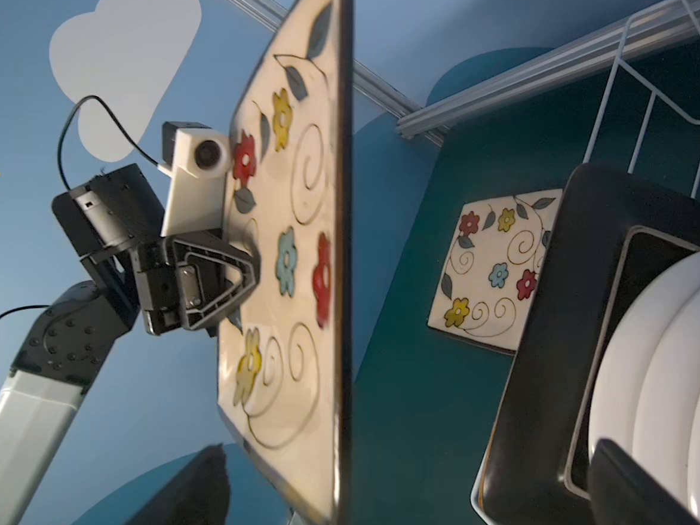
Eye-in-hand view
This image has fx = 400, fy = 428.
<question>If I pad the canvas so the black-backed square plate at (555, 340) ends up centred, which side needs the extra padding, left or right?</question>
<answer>Right</answer>
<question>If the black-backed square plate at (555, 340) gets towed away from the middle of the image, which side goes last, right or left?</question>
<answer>Left</answer>
